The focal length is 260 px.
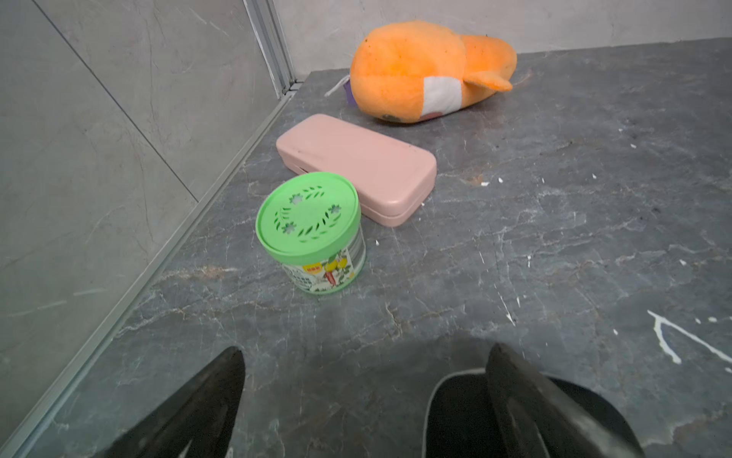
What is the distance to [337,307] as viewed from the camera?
17.8 centimetres

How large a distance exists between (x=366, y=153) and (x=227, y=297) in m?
0.161

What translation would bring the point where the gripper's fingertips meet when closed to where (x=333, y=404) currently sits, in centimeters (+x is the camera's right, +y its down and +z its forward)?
(-1.8, 4.6, 4.7)

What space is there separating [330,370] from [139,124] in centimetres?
31.3

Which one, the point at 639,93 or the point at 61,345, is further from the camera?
the point at 639,93

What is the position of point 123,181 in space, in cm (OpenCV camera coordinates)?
(-25.1, -3.6, 26.5)

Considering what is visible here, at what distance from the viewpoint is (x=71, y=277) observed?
0.230 m

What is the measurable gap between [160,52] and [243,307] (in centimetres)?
30.1

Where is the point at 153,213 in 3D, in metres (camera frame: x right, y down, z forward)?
(-0.244, -0.006, 0.295)

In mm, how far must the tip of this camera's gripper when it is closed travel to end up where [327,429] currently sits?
70

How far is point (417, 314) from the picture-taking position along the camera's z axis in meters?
0.166

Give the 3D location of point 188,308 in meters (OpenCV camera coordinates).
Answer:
(-0.134, 0.064, 0.194)

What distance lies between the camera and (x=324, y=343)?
0.163 metres

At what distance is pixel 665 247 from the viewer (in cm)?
16.8

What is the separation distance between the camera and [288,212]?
0.171 meters

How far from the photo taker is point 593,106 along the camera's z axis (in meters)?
0.275

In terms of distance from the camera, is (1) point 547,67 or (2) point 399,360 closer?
(2) point 399,360

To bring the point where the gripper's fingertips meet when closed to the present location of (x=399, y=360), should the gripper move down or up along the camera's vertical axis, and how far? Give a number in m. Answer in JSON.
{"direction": "down", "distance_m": 0.027}

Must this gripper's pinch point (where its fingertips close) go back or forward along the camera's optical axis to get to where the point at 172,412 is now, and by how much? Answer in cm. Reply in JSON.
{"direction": "back", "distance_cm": 3.5}

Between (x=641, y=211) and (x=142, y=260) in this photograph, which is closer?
(x=641, y=211)

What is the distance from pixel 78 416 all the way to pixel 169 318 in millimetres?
63

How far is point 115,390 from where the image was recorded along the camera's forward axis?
0.164 meters

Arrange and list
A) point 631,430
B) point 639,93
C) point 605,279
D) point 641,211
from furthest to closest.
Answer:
point 639,93
point 641,211
point 605,279
point 631,430

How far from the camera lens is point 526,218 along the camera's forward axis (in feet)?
0.655

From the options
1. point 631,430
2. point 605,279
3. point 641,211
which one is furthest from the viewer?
point 641,211

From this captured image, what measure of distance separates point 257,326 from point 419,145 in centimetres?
22.5
